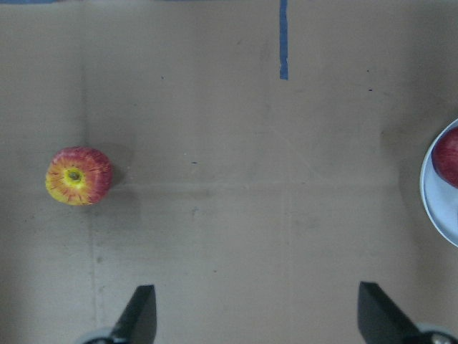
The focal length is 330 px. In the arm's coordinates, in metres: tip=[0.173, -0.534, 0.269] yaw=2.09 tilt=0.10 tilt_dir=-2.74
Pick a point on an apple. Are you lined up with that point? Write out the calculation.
Apple: at (80, 171)
Spot straight below the gripper: (239, 218)
Offset right in the image ≈ -0.172 m
Offset up in the image ≈ 0.062 m
Image right, in the arm's axes = (cos(yaw), sin(yaw)) = (cos(2.09), sin(2.09)) = (-0.496, 0.868)
Image up, in the arm's axes = (-sin(yaw), cos(yaw)) = (-0.868, -0.496)
Move = offset right · image right + offset up · image up = -0.172 · (-0.496, 0.868) + 0.062 · (-0.868, -0.496) = (0.031, -0.180) m
Target = tip + move = (0.173, -0.534) + (0.031, -0.180) = (0.204, -0.714) m
Length of the move = √(0.031² + (-0.180)²) = 0.183 m
Lined up (within 0.02 m)? 0.183 ≥ 0.02, so no
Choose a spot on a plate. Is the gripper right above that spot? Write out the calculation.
Plate: at (439, 196)
Spot straight below the gripper: (239, 218)
Offset right in the image ≈ 0.252 m
Offset up in the image ≈ 0.023 m
Image right, in the arm's axes = (cos(yaw), sin(yaw)) = (cos(2.09), sin(2.09)) = (-0.496, 0.868)
Image up, in the arm's axes = (-sin(yaw), cos(yaw)) = (-0.868, -0.496)
Move = offset right · image right + offset up · image up = 0.252 · (-0.496, 0.868) + 0.023 · (-0.868, -0.496) = (-0.145, 0.207) m
Target = tip + move = (0.173, -0.534) + (-0.145, 0.207) = (0.028, -0.327) m
Length of the move = √((-0.145)² + 0.207²) = 0.253 m
Lined up (within 0.02 m)? 0.253 ≥ 0.02, so no
